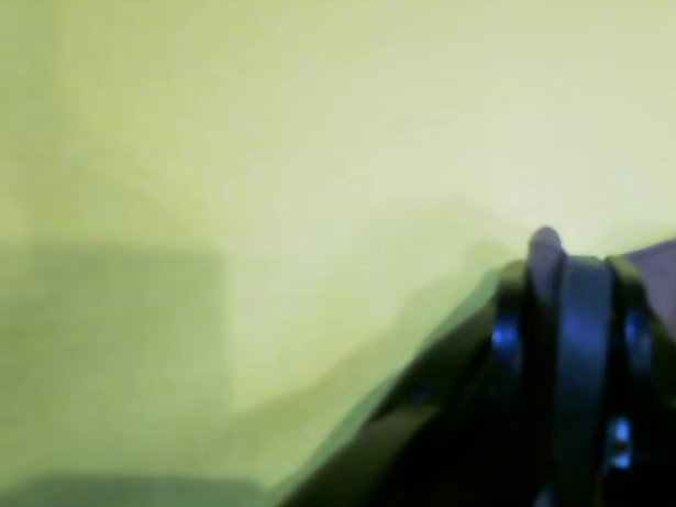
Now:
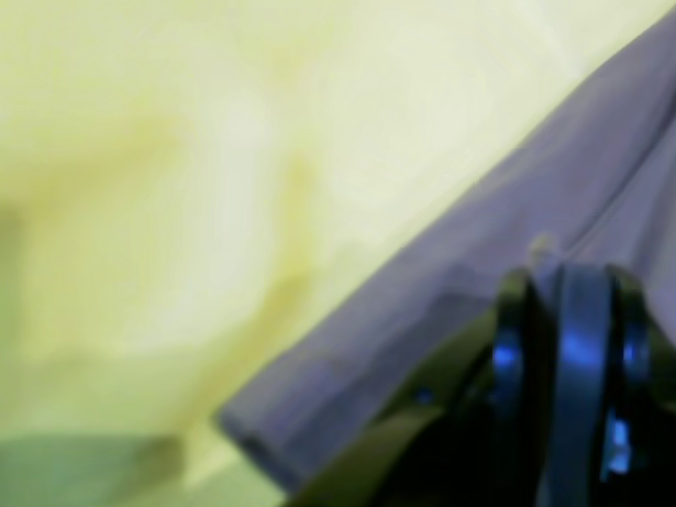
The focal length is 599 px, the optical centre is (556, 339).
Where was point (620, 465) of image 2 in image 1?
on the gripper
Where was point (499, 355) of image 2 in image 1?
on the gripper
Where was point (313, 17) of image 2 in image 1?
[668, 207]
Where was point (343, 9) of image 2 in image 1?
out of view
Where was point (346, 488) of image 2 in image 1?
on the gripper
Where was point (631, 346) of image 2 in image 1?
on the gripper
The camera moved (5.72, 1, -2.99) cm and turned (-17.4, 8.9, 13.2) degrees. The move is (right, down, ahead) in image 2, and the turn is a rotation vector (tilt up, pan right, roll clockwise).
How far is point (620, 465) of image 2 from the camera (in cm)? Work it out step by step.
Same point in image 1: it moves with the camera, so can't triangulate
Depth by eye ≈ 9.7 cm
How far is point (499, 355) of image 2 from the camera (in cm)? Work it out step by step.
Same point in image 1: it moves with the camera, so can't triangulate
Depth by eye ≈ 9.3 cm
